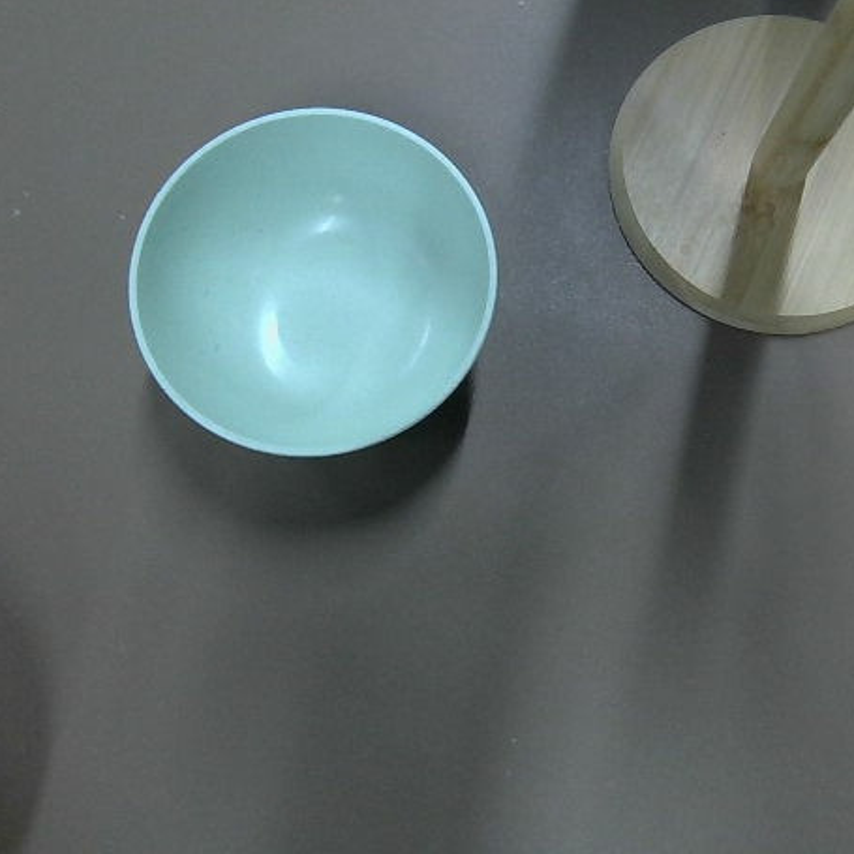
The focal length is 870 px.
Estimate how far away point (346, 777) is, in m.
0.34
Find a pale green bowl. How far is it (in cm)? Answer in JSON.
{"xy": [314, 271], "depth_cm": 36.8}
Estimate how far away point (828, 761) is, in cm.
34.1
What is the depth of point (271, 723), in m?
0.34
